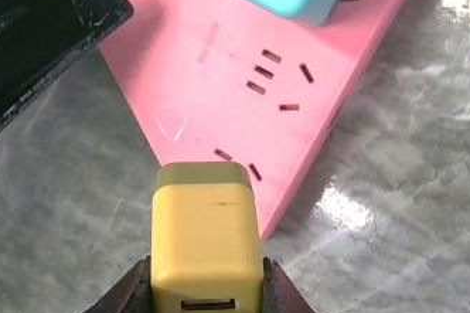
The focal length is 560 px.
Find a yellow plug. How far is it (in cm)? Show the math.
Location: (207, 247)
Edge pixels: (152, 270), (262, 270)
Apparent span = 262 - 152 = 110 px
True span ~ 2.4 cm
Distance = focal length * true span / apparent span = 560 * 2.4 / 110 = 12.2 cm
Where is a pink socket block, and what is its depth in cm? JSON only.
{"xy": [222, 80], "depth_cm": 20.8}
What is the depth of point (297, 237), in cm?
24.4
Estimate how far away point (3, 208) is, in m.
0.336
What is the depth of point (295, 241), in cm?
24.5
